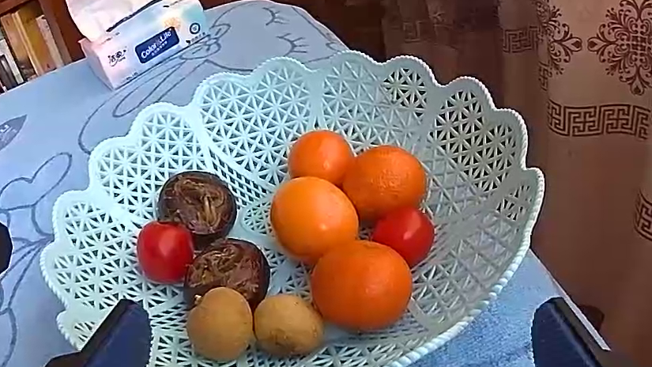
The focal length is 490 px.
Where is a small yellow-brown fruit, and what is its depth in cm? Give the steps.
Position in the image: (221, 323)
Endpoints: (198, 303), (245, 349)
Span in the image = √((245 − 198)² + (349 − 303)²) = 66 px
Actual span ≈ 2.5 cm
Distance = focal length × actual span ÷ span in the image = 490 × 2.5 ÷ 66 = 18.6 cm
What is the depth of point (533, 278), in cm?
19.1
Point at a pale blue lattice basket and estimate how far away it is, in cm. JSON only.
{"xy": [239, 127], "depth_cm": 28.2}
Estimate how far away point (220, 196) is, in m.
0.238
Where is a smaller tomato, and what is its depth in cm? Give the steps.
Position in the image: (405, 231)
Endpoints: (383, 216), (430, 247)
Span in the image = √((430 − 383)² + (247 − 216)²) = 56 px
Actual span ≈ 2.4 cm
Distance = focal length × actual span ÷ span in the image = 490 × 2.4 ÷ 56 = 21.0 cm
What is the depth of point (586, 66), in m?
0.570
